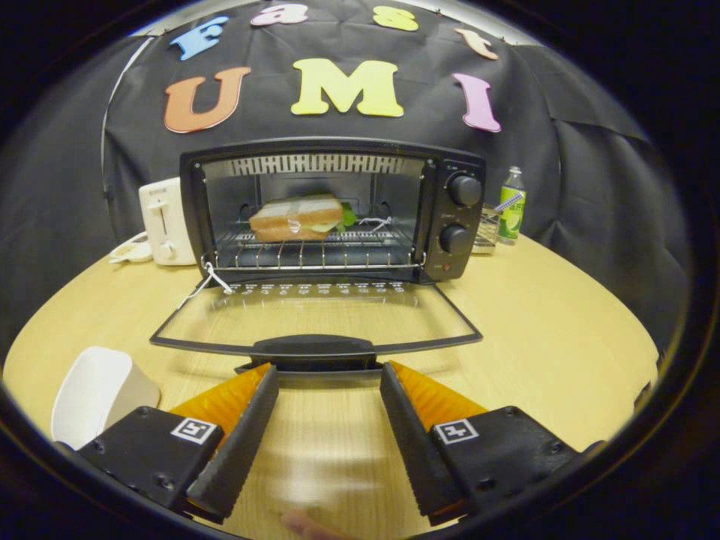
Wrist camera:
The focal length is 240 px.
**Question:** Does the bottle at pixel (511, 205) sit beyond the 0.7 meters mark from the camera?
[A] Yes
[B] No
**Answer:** [B] No

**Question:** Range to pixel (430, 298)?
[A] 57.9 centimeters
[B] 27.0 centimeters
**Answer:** [B] 27.0 centimeters

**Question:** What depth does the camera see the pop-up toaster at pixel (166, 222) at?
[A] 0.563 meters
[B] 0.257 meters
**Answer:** [B] 0.257 meters

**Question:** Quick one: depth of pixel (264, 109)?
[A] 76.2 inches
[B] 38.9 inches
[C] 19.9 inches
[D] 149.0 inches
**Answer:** [C] 19.9 inches

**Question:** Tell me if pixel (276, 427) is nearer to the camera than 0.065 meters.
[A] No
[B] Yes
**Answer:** [A] No

